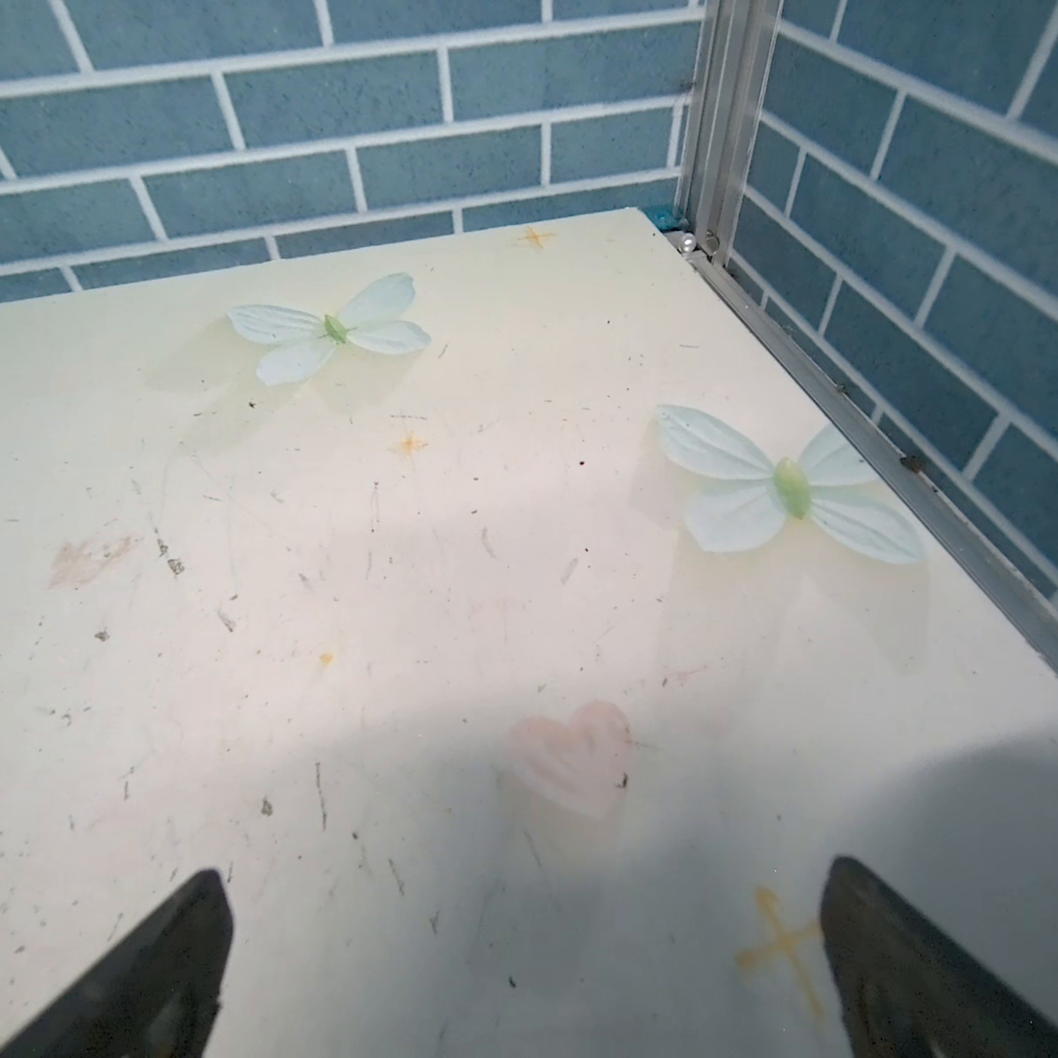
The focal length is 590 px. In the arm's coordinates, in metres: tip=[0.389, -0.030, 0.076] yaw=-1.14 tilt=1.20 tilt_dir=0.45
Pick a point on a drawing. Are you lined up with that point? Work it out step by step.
Drawing: at (763, 494)
Where the gripper would land if it went straight down: (519, 969)
Offset right in the image ~ 0.101 m
Offset up in the image ~ 0.151 m
Image right, in the arm's axes = (cos(yaw), sin(yaw)) = (cos(-1.14), sin(-1.14)) = (0.418, -0.909)
Image up, in the arm's axes = (-sin(yaw), cos(yaw)) = (0.909, 0.418)
Move = offset right * image right + offset up * image up = 0.101 * (0.418, -0.909) + 0.151 * (0.909, 0.418) = (0.179, -0.029) m
Goal = tip + move = (0.389, -0.030) + (0.179, -0.029) = (0.568, -0.059) m
Distance to move = sqrt(0.179**2 + (-0.029)**2) = 0.181 m
Lined up (within 0.02 m)? 0.181 >= 0.02, so no
